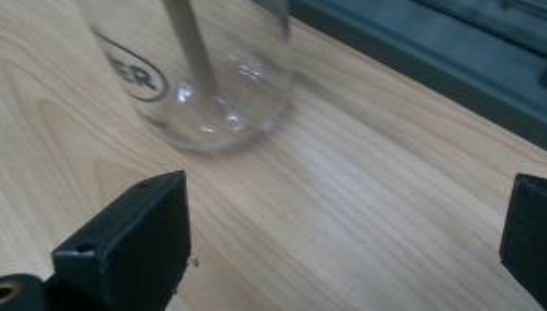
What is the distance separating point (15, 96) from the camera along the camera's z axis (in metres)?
0.21

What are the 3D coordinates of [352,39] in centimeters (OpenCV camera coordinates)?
(4.2, -6.1, 20.3)

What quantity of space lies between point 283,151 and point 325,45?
7.8cm

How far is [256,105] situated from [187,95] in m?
0.03

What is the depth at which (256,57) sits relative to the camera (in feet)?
0.46

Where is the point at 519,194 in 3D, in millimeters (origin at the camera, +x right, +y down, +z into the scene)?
(55, 9, 81)

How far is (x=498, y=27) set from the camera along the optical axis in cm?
17.4

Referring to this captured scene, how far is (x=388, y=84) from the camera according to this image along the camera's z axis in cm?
19.1

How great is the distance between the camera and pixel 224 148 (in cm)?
16.5

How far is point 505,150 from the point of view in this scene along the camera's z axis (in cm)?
15.9

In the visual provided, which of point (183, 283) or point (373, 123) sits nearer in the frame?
point (183, 283)

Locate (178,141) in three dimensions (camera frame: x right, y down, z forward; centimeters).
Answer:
(-3.8, -0.6, 16.2)

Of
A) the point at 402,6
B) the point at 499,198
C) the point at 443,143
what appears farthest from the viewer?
the point at 402,6

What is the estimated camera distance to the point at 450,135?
167 mm

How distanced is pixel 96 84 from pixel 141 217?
0.17 metres

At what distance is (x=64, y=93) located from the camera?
8.38 inches

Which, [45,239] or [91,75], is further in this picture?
[91,75]

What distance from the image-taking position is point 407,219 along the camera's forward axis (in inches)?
5.67

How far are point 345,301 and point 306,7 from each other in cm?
15.8

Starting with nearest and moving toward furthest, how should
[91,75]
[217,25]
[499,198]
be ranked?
[217,25], [499,198], [91,75]

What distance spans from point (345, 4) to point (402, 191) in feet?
0.36

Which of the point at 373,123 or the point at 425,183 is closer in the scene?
the point at 425,183

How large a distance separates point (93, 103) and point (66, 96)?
1.7 centimetres
